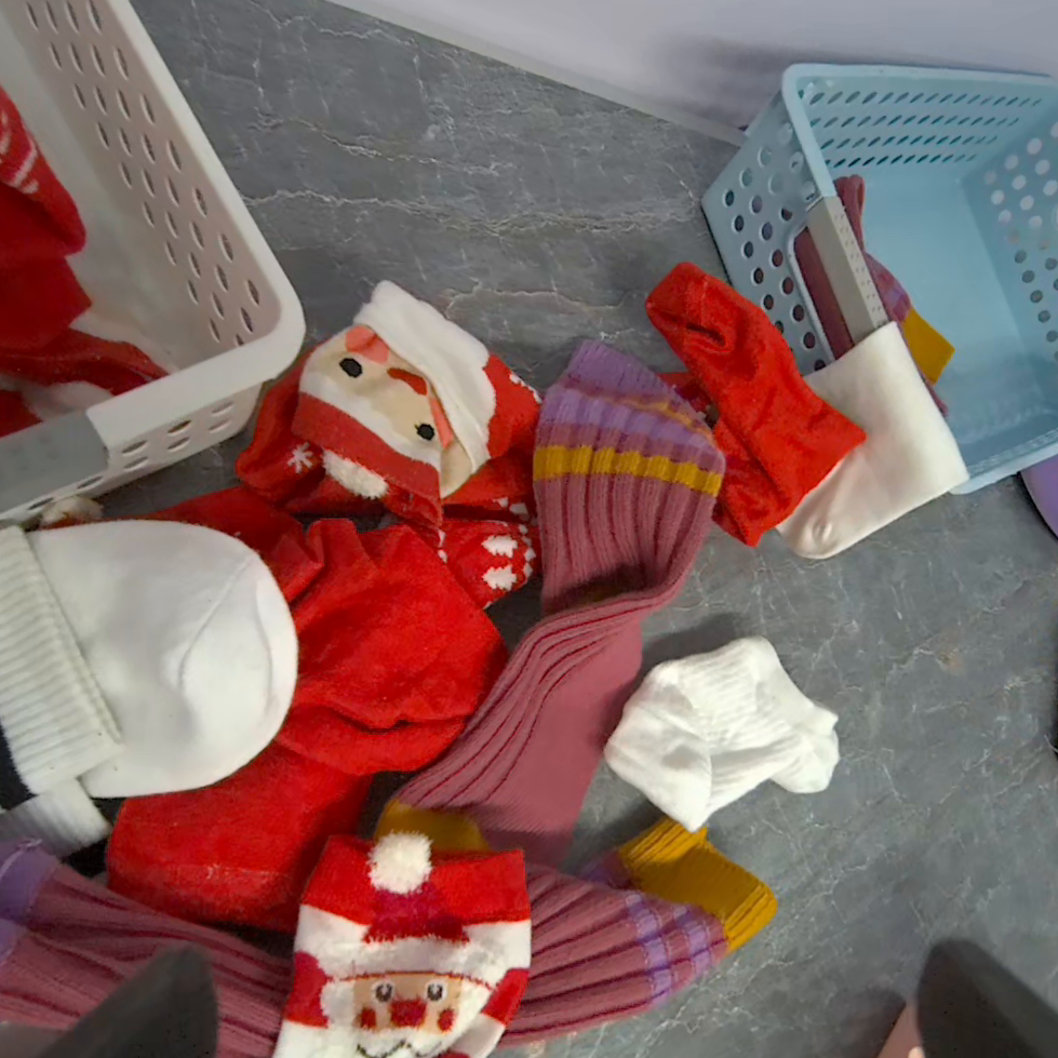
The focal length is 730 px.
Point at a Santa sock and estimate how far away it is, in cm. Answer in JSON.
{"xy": [784, 439], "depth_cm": 33.3}
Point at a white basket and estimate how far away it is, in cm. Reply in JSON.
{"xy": [178, 268], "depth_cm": 25.9}
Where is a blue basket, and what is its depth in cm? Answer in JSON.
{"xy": [971, 150], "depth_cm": 51.1}
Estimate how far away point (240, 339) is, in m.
0.251
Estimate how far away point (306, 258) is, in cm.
30.7
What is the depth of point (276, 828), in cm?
23.4
